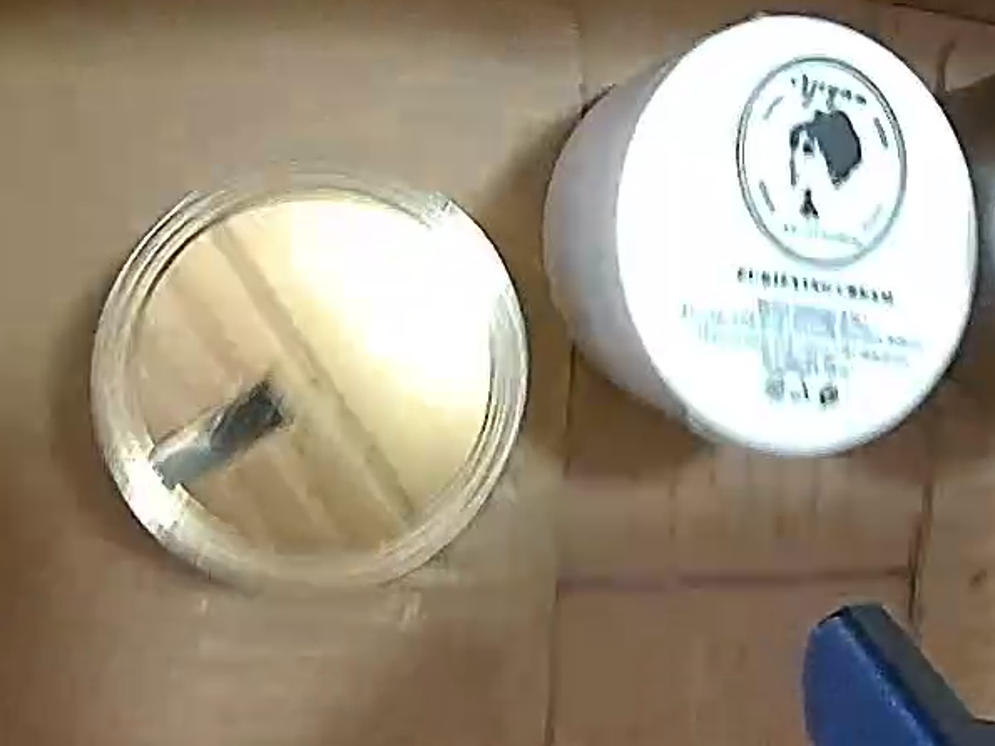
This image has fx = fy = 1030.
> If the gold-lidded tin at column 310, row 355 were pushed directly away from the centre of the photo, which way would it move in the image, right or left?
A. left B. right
A
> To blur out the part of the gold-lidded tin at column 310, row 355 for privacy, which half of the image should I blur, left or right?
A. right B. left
B
